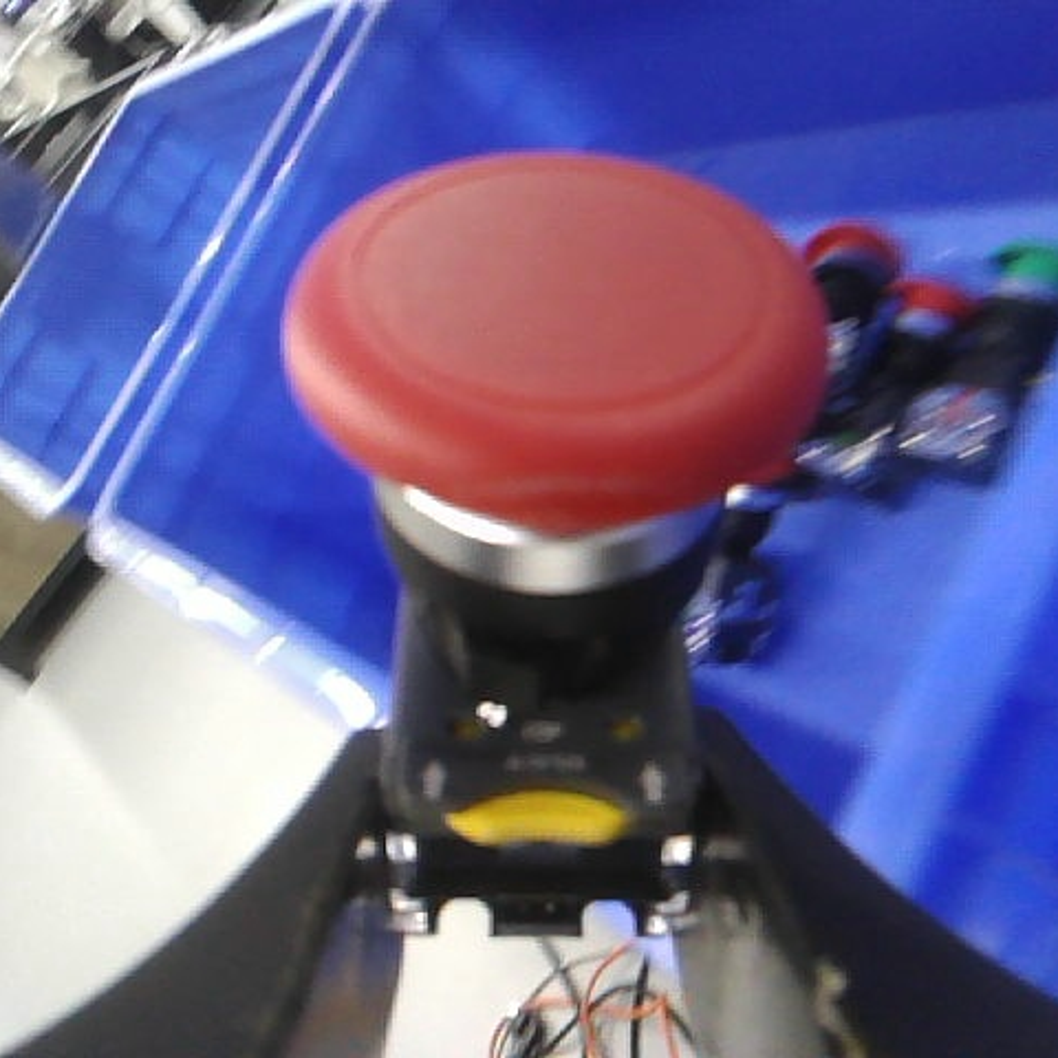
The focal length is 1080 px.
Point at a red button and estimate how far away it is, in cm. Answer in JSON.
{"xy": [560, 342], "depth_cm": 7.1}
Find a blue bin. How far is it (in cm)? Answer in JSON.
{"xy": [992, 688], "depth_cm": 17.1}
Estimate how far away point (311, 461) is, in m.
0.547
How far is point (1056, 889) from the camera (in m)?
0.198
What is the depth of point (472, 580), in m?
0.081
